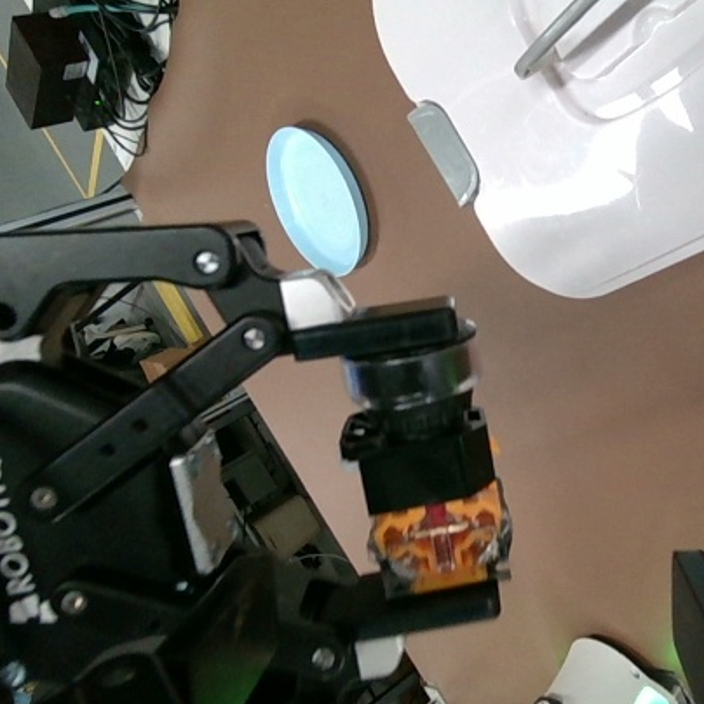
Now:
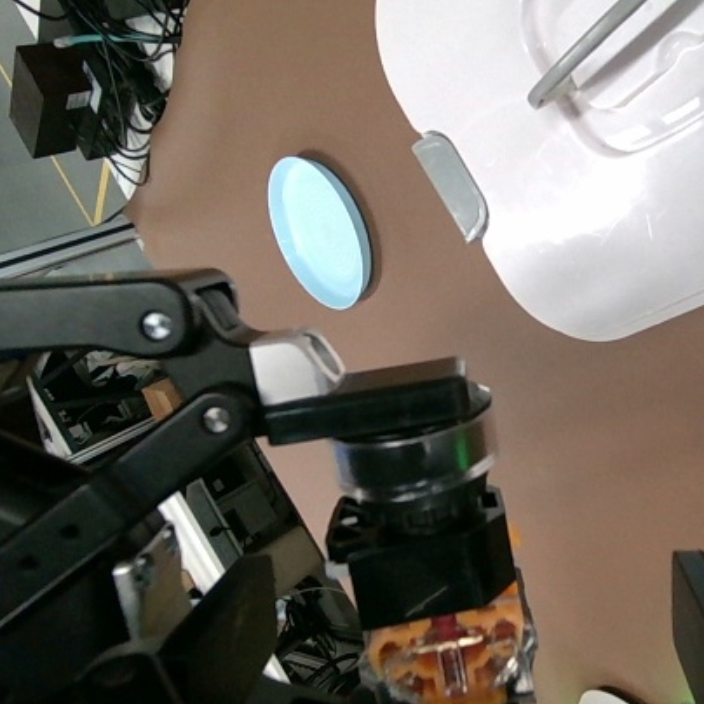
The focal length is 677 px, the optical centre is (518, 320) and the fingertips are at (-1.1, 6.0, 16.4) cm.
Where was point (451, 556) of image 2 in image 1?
[442, 455]
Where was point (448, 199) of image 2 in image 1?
[442, 165]
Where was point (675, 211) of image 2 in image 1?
[651, 174]
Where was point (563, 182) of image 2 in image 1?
[549, 148]
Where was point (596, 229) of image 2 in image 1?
[579, 191]
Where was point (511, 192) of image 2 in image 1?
[500, 158]
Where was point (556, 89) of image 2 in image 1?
[541, 60]
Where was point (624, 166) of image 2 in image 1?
[604, 132]
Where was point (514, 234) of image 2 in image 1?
[504, 198]
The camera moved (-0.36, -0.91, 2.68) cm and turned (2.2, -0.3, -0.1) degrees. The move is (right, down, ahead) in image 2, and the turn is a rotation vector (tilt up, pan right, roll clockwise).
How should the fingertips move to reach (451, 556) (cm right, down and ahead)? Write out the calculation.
Same point in image 1: (442, 455)
Lens distortion: small
Without the rotation = (442, 455) rotated by (-2.2, 0.3, 0.1) degrees = (445, 482)
Disparity in y = 482 − 556 = -74 px
Pixels from centre = 482 − 320 = 162 px
Depth = (focal length × move down − pixels from centre × move ahead) ÷ disparity = (677 × (-0.91) − 162 × 2.68) ÷ (-74) = (-616.07 − 434.16) ÷ (-74) = -1050.23 ÷ (-74) = 14.2 cm
Right of the camera = (x − centre x) × depth ÷ focal length = (451 − 518) × 14.2 ÷ 677 = -1.4 cm
Down from the camera = (y − centre y) × depth ÷ focal length = (556 − 320) × 14.2 ÷ 677 = 5.0 cm
From the fingertips = (right, down, depth) − fingertips = (-1.4, 5.0, 14.2) − (-1.1, 6.0, 16.4) = (-0.3, -1.0, -2.2) cm
Would the fingertips close on that exact spot? maybe
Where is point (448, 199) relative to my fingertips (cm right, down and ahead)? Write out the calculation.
Same point in image 1: (442, 165)
Lens distortion: small
Without the rotation = (442, 165) rotated by (-2.2, 0.3, 0.1) degrees = (446, 192)
Disparity in y = 192 − 199 = -7 px, too small to triangulate
Estimated depth ≈ 38.3 cm
Right of the camera = (x − centre x) × depth ÷ focal length = (448 − 518) × 38.3 ÷ 677 = -4.0 cm
Down from the camera = (y − centre y) × depth ÷ focal length = (199 − 320) × 38.3 ÷ 677 = -6.8 cm
From the fingertips = (right, down, depth) − fingertips = (-4.0, -6.8, 38.3) − (-1.1, 6.0, 16.4) = (-2.9, -12.8, 21.9) cm
Would the fingertips close on that exact spot? no
